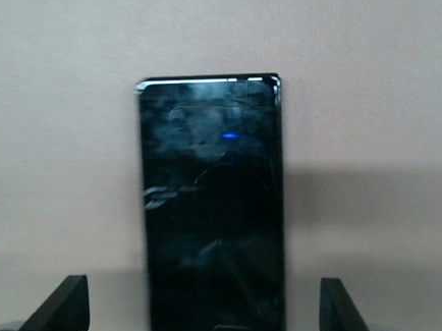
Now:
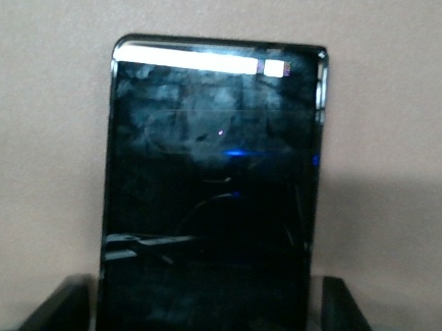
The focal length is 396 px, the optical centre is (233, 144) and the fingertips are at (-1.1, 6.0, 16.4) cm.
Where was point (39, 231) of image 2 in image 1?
[95, 218]
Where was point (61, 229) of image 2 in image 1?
[111, 215]
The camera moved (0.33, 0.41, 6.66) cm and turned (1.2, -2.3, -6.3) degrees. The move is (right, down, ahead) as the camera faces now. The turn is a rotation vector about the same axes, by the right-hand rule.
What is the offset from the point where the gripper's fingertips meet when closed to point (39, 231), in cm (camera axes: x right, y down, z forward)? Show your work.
In image 1: (95, 218)
Lens distortion: small
Without the rotation = (95, 218) rotated by (-1.2, 2.3, 6.3) degrees = (104, 211)
Disparity in x = 104 - 39 = 65 px
Pixels from centre = 104 - 233 = -129 px
Depth = (focal length · move right - pixels from centre · move ahead) / disparity = (396 · 0.33 - (-129) · 6.66) / 65 = (130.68 - (-859.14)) / 65 = 989.82 / 65 = 15.2 cm
Right of the camera ≈ -7.6 cm
Down from the camera ≈ 3.4 cm
From the fingertips = (right, down, depth) - fingertips = (-7.6, 3.4, 15.2) - (-1.1, 6.0, 16.4) = (-6.5, -2.6, -1.2) cm
Between the fingers? no
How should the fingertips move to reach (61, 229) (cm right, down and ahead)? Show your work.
In image 1: (111, 215)
Lens distortion: small
Without the rotation = (111, 215) rotated by (-1.2, 2.3, 6.3) degrees = (120, 210)
Disparity in x = 120 - 61 = 59 px
Pixels from centre = 120 - 233 = -113 px
Depth = (focal length · move right - pixels from centre · move ahead) / disparity = (396 · 0.33 - (-113) · 6.66) / 59 = (130.68 - (-752.58)) / 59 = 883.26 / 59 = 15.0 cm
Right of the camera = (x - centre x) · depth / focal length = (61 - 233) · 15.0 / 396 = -6.5 cm
Down from the camera = (y - centre y) · depth / focal length = (229 - 144) · 15.0 / 396 = 3.2 cm
From the fingertips = (right, down, depth) - fingertips = (-6.5, 3.2, 15.0) - (-1.1, 6.0, 16.4) = (-5.4, -2.8, -1.4) cm
Between the fingers? no
